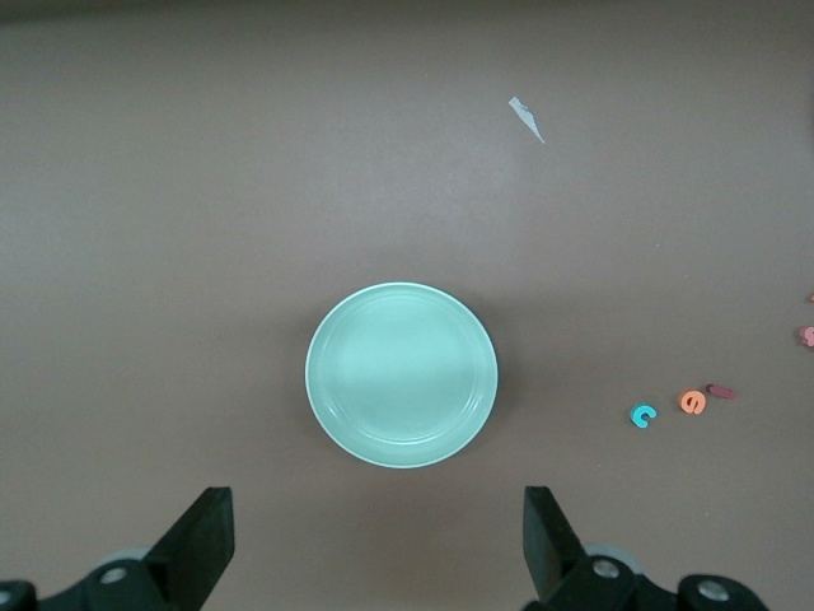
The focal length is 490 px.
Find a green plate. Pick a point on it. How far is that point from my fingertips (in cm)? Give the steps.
Where the fingertips would meet: at (380, 497), depth ≈ 16.4 cm
Green plate: at (402, 363), depth ≈ 52.5 cm
Forward = object depth − fingertip depth = 52.5 − 16.4 = 36.1 cm
Right of the fingertips ≈ 0.1 cm
Down from the fingertips ≈ -0.7 cm
Total distance = √(forward² + right² + down²) = √(36.1² + 0.1² + (-0.7)²) = 36.1 cm
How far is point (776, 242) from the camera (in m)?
0.498
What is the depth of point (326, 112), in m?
0.494
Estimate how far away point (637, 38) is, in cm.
47.3
